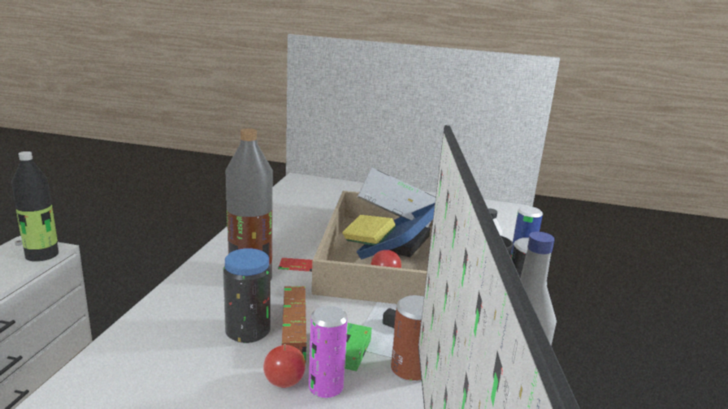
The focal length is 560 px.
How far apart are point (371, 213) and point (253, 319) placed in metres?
0.587

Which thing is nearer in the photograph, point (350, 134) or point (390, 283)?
point (390, 283)

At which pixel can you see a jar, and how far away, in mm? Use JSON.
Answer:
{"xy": [247, 295], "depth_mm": 917}

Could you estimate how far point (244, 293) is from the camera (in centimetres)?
91.5

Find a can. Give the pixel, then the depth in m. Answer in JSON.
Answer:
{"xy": [407, 338], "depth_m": 0.860}

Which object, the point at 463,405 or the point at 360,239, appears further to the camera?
the point at 360,239

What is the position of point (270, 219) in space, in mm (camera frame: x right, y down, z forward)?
(-183, 29, 1102)

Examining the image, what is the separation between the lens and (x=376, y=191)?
1311 mm

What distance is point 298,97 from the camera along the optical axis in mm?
1699

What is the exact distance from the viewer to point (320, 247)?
1.145 m

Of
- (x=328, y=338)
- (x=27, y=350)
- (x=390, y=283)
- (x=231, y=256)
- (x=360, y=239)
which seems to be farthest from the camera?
(x=27, y=350)

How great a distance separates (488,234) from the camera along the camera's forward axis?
0.413 metres

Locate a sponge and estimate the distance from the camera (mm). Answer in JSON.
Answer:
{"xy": [369, 230], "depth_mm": 1222}

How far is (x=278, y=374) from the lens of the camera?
2.726 feet

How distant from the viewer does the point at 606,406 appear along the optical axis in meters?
2.042

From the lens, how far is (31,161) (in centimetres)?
154.7

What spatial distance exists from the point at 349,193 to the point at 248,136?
45.7 centimetres

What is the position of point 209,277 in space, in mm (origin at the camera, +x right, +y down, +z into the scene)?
(-316, 150, 1152)

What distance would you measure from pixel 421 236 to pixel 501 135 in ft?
1.502

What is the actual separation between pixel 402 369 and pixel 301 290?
260 mm
